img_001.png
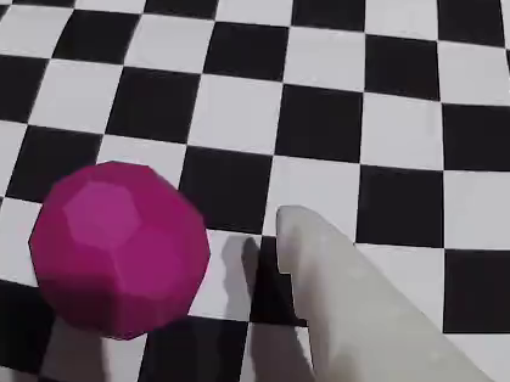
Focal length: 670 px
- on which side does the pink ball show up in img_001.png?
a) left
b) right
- a)
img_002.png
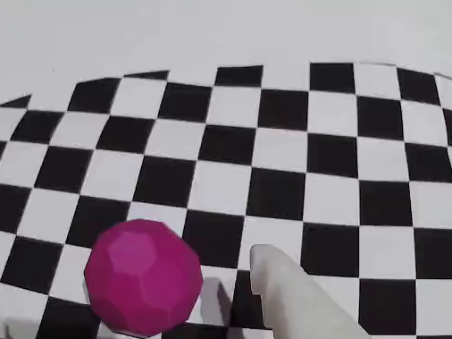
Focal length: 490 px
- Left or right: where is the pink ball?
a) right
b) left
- b)
